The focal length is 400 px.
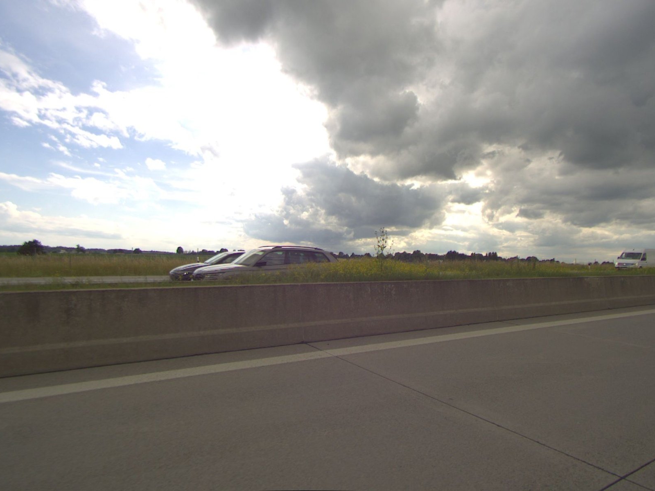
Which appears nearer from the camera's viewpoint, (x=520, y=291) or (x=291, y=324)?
(x=291, y=324)

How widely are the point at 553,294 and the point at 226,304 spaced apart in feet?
28.8

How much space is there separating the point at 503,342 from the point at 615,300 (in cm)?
794

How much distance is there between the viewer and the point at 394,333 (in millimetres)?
7235

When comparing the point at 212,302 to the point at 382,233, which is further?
the point at 382,233

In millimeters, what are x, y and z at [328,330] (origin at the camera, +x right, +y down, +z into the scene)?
(19, 1375, 6740)

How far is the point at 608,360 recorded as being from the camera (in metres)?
5.83

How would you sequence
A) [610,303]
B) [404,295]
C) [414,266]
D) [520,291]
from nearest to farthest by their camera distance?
1. [404,295]
2. [414,266]
3. [520,291]
4. [610,303]

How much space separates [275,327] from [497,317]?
550 cm

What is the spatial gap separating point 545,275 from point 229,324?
852 cm

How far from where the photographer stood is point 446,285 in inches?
336

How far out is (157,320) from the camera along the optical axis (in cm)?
529

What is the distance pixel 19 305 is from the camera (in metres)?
4.50

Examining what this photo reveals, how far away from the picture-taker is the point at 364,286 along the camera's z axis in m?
7.29

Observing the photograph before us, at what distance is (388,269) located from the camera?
8.27 meters

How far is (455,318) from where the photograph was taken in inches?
332

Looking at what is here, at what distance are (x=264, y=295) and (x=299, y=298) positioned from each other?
2.05 ft

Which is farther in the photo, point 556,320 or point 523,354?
point 556,320

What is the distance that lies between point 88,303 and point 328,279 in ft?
13.1

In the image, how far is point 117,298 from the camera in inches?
200

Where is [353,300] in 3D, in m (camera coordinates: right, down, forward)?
(0.44, 0.94, 7.15)

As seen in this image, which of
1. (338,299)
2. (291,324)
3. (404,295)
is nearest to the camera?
(291,324)

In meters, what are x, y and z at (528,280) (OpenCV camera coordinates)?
(4.94, 0.84, 10.17)
